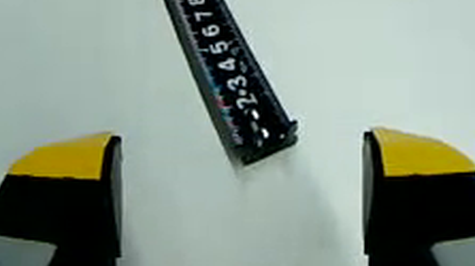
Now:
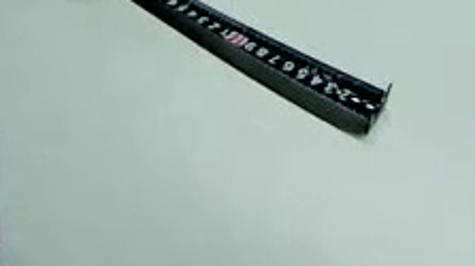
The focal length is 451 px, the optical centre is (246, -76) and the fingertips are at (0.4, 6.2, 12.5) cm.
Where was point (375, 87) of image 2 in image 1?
[284, 113]
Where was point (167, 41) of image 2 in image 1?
out of view
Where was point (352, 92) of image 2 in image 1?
[256, 102]
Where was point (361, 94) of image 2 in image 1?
[264, 111]
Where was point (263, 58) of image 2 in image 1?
[190, 8]
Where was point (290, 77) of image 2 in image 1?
[200, 47]
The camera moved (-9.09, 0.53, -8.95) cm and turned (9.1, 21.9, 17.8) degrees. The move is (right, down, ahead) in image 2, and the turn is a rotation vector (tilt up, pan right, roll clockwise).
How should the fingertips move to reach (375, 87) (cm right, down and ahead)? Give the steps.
Same point in image 1: (284, 113)
Lens distortion: large, but it mostly cancels out here
Without the rotation = (284, 113) rotated by (-9.1, -21.9, -17.8) degrees = (182, 212)
Disparity in x = 182 − 375 = -193 px
Pixels from centre = 182 − 246 = -64 px
Depth = (focal length × move right − pixels from centre × move ahead) / disparity = (451 × (-9.09) − (-64) × (-8.95)) / (-193) = (-4099.59 − 572.8) / (-193) = -4672.39 / (-193) = 24.2 cm
Right of the camera ≈ 7.5 cm
Down from the camera ≈ 9.5 cm
Offset = (right, down, depth) − fingertips = (7.5, 9.5, 24.2) − (0.4, 6.2, 12.5) = (7.1, 3.3, 11.7) cm
If I closed now, would that point be between the fingertips? no
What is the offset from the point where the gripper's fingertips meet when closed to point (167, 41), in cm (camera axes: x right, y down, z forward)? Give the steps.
Same point in image 1: out of view, so can't triangulate
Depth ≈ 29.6 cm
Right of the camera ≈ -5.4 cm
Down from the camera ≈ 8.0 cm
Offset = (right, down, depth) − fingertips = (-5.4, 8.0, 29.6) − (0.4, 6.2, 12.5) = (-5.8, 1.8, 17.1) cm
If I closed now, would that point be between the fingertips? no
